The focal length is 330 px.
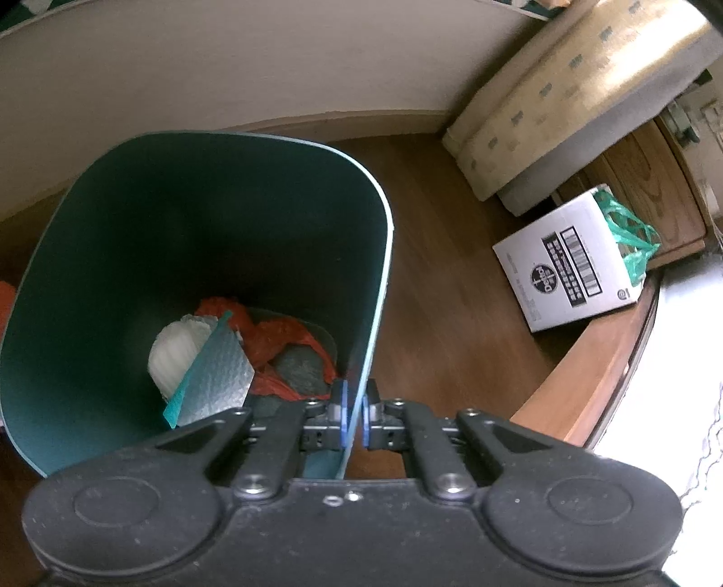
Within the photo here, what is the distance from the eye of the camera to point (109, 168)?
0.504 ft

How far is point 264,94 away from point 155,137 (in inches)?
11.65

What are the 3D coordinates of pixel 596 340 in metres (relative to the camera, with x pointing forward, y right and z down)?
(0.435, 0.395, 0.062)

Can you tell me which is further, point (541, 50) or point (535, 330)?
point (535, 330)

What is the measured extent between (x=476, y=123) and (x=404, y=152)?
164mm

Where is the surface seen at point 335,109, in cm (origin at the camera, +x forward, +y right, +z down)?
(48.1, -3.4, -32.1)

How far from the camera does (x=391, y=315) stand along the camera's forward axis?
1.684ft

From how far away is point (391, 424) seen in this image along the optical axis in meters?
0.090

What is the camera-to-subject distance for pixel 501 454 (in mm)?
62

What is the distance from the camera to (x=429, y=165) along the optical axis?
0.642 meters

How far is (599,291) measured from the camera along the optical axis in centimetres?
47.5

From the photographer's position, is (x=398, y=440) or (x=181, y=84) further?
(x=181, y=84)

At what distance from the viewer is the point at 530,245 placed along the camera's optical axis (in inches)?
22.51

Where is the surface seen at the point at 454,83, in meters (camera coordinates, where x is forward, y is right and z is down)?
(0.517, 0.191, -0.425)

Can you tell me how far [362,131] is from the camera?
57.1 centimetres

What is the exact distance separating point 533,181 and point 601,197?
0.572ft

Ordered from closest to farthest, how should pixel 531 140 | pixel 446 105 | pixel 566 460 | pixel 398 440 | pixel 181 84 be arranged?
pixel 566 460 → pixel 398 440 → pixel 181 84 → pixel 531 140 → pixel 446 105

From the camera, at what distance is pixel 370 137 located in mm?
599

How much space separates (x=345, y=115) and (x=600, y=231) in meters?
0.483

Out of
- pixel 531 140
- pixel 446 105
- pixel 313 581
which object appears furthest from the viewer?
pixel 446 105

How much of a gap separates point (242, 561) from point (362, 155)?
63.0 cm

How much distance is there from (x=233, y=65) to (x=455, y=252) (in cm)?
49.1
